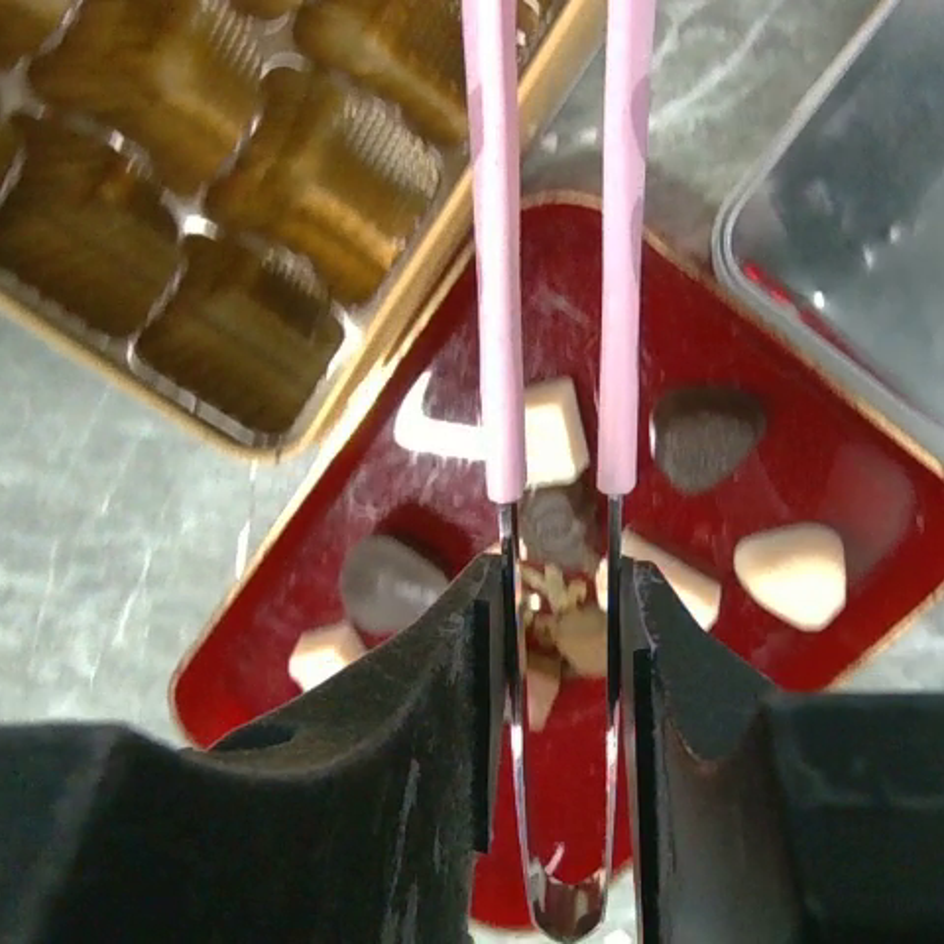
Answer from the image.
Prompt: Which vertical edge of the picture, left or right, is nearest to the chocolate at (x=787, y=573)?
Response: right

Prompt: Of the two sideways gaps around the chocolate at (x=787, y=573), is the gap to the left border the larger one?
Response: yes

